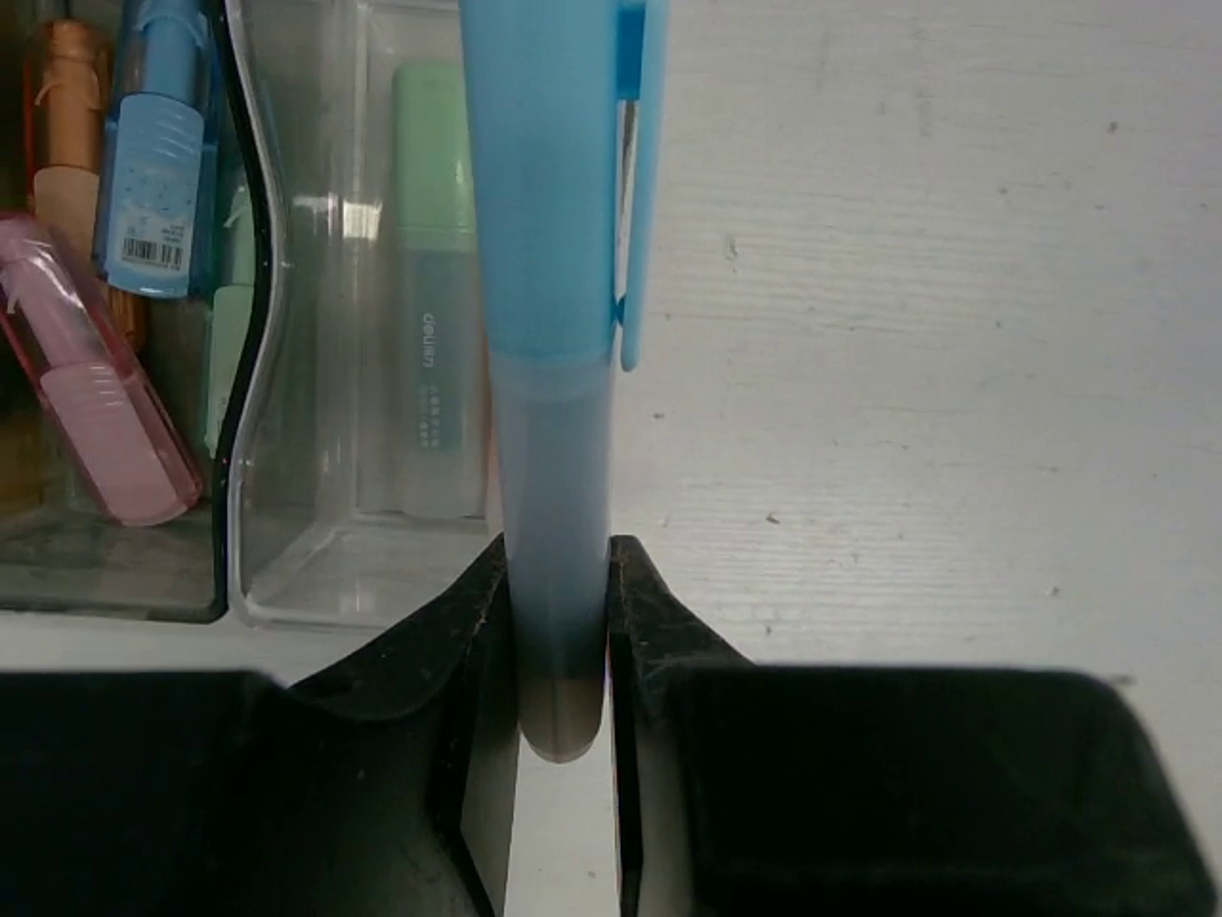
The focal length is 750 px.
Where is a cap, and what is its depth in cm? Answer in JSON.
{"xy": [434, 190], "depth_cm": 19.0}
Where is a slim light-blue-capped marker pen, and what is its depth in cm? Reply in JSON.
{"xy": [554, 65], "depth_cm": 6.9}
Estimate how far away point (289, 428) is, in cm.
21.0
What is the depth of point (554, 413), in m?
0.090
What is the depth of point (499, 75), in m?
0.070
